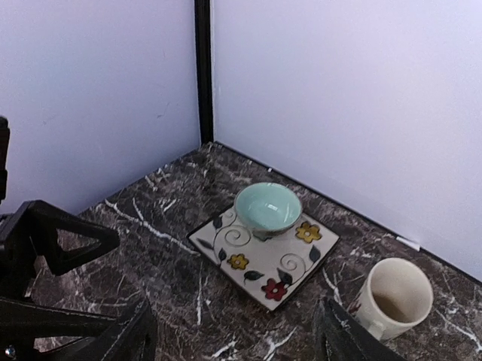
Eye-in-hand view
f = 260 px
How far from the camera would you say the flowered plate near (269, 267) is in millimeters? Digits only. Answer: 414
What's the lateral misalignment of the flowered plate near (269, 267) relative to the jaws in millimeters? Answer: 59 to the right
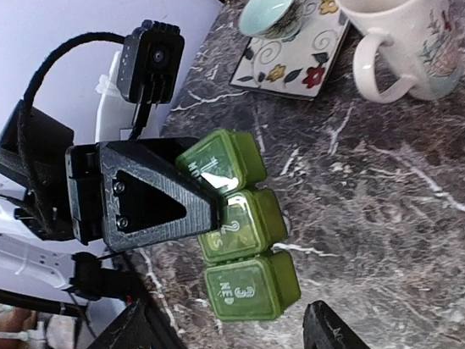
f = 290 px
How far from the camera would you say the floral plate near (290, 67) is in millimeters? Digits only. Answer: 408
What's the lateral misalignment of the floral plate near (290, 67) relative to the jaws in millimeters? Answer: 95 to the right
